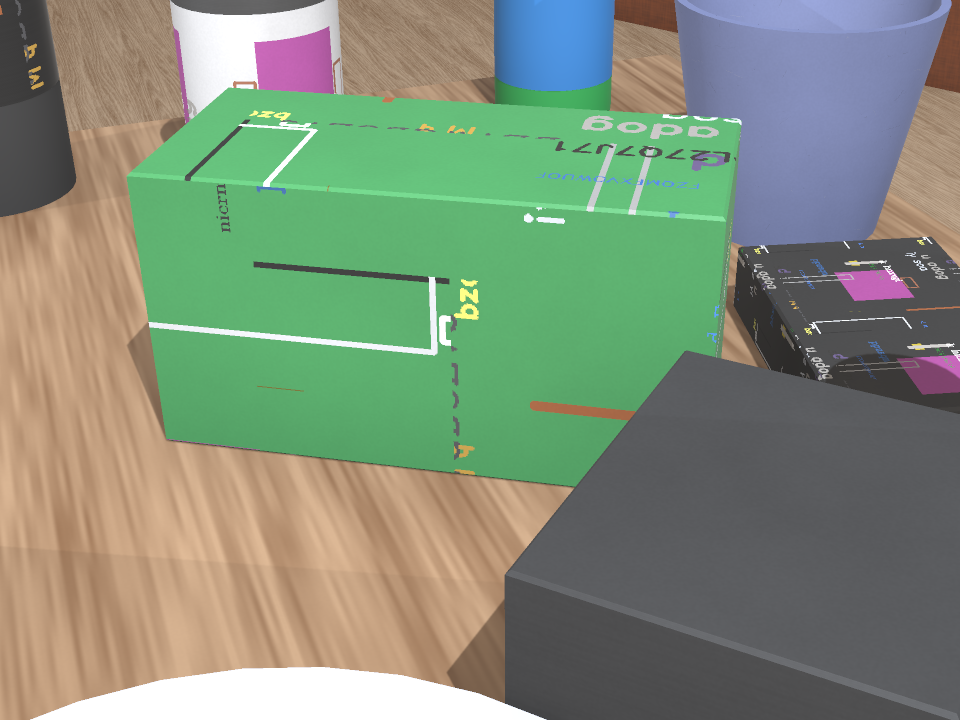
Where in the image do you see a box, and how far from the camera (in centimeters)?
[857, 315], 37.3 centimeters

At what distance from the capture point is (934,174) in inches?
100.85

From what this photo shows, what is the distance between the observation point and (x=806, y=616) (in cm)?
22.0

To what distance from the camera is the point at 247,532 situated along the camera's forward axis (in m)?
0.326

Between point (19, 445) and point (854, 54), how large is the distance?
265mm

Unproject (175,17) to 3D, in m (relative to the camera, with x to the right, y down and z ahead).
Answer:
(-0.102, -0.115, 0.458)

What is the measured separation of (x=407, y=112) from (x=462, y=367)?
0.074 m

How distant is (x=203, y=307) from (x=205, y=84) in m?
0.148

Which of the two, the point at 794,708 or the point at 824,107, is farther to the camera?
the point at 824,107

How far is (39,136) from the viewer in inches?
19.22

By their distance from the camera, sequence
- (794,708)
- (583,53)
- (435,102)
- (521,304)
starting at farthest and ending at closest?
(583,53)
(435,102)
(521,304)
(794,708)

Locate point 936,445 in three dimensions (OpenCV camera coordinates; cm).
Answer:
(8.8, 1.6, 26.3)

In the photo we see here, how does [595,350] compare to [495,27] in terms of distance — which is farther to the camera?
[495,27]

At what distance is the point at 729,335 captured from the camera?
40.7cm

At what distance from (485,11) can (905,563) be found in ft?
11.350

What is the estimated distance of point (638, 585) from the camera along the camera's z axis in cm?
22.8

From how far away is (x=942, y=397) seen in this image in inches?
13.19

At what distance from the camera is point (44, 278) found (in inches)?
17.58
